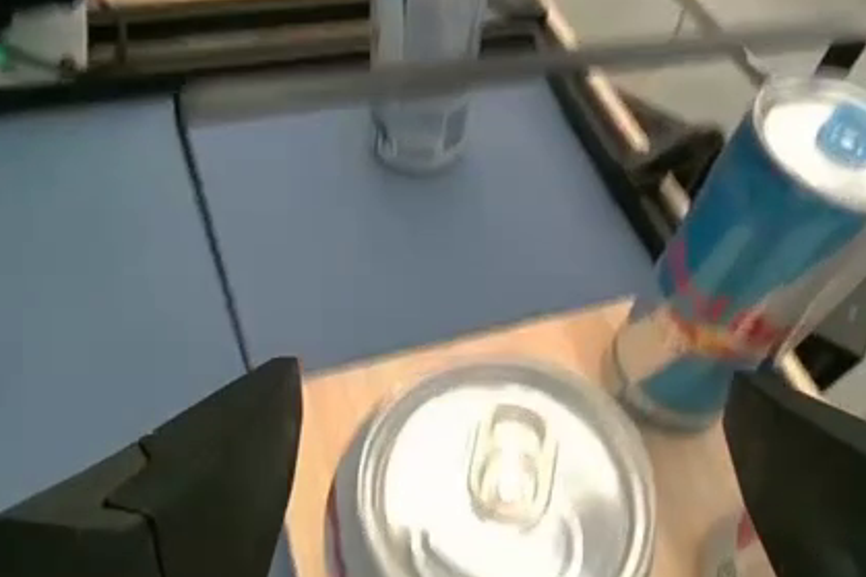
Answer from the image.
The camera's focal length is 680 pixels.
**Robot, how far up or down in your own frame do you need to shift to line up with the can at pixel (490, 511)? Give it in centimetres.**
down by 2.2 centimeters

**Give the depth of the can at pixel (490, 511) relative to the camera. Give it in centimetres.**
11.8 centimeters

